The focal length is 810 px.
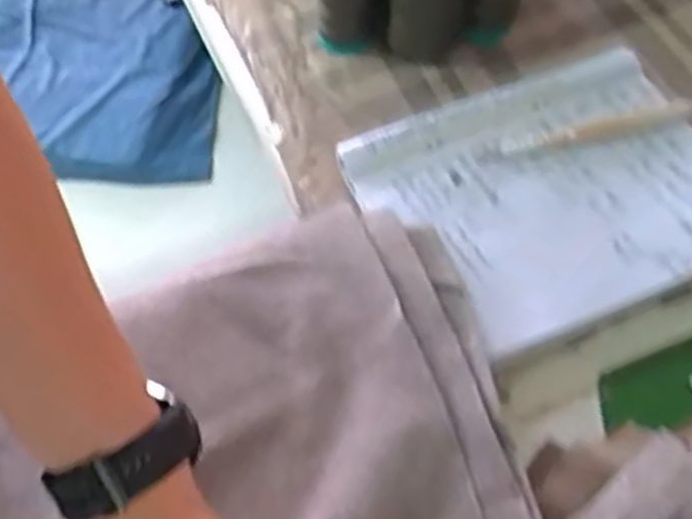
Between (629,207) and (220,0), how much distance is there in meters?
0.328

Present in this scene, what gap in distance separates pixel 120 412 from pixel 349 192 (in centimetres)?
22.3

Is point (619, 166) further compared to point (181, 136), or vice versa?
point (181, 136)

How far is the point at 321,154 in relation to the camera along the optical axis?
521mm

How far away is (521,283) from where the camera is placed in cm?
48.2

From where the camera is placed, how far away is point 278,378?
44.6 cm

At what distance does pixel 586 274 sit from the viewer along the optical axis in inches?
19.01

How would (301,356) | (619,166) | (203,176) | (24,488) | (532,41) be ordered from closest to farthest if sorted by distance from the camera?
1. (24,488)
2. (301,356)
3. (619,166)
4. (532,41)
5. (203,176)

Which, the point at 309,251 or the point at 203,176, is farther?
the point at 203,176

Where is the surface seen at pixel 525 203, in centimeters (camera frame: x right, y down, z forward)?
(10.9, -3.5, 50.7)

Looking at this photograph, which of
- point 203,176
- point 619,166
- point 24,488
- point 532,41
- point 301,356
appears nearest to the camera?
point 24,488

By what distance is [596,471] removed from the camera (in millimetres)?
411

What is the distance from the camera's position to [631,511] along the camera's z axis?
1.239 ft

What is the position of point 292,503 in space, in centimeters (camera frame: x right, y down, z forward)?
(-2.7, 12.1, 41.1)

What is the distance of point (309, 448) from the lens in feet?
1.395

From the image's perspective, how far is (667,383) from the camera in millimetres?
458

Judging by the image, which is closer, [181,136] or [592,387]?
[592,387]

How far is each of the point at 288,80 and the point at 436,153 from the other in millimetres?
120

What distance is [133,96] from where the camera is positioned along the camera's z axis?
2.995ft

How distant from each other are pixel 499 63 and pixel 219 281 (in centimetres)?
25.3

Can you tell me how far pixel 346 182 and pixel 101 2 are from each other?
62.6cm

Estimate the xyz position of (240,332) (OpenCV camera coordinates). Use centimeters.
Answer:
(-6.0, 4.1, 45.6)
